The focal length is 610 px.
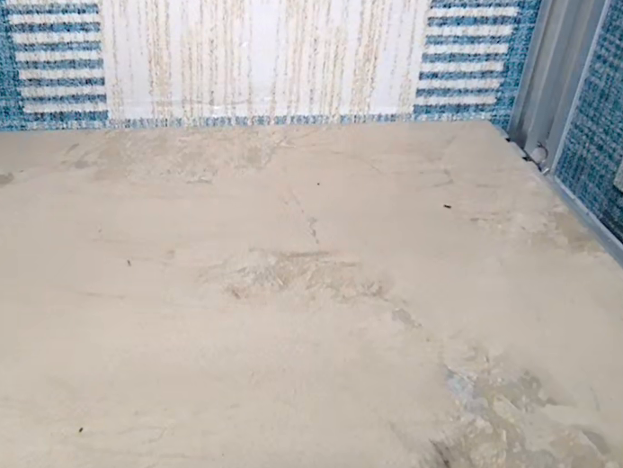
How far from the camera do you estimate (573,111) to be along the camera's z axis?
0.510 m

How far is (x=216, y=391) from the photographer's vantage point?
270mm

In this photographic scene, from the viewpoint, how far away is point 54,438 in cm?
23.9

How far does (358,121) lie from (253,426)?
1.037 ft

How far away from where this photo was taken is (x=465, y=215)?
1.318 ft

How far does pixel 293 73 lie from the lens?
491 millimetres

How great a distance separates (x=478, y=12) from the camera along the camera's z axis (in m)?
0.493

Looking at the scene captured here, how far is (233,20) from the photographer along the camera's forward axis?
1.506 feet

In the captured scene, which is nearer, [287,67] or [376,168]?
[376,168]

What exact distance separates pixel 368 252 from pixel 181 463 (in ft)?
0.542

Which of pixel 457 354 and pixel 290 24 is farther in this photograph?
pixel 290 24

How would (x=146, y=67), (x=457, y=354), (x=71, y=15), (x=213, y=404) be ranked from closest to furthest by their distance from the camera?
(x=213, y=404)
(x=457, y=354)
(x=71, y=15)
(x=146, y=67)

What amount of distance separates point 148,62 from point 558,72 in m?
0.315

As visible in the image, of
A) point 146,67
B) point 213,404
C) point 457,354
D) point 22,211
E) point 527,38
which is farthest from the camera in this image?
point 527,38

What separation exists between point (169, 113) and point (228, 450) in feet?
1.013

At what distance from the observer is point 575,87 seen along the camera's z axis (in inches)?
19.78

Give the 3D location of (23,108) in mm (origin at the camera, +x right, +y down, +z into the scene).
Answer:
(-235, -96, 460)

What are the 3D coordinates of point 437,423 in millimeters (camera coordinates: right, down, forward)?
(50, 74, 273)

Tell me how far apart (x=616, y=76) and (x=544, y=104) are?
54 mm

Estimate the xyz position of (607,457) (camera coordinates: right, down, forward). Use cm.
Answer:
(11.4, 8.3, 27.1)

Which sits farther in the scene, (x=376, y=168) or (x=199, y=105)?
(x=199, y=105)

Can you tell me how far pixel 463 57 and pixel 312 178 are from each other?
17.9 centimetres

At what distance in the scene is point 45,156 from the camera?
40.8 centimetres
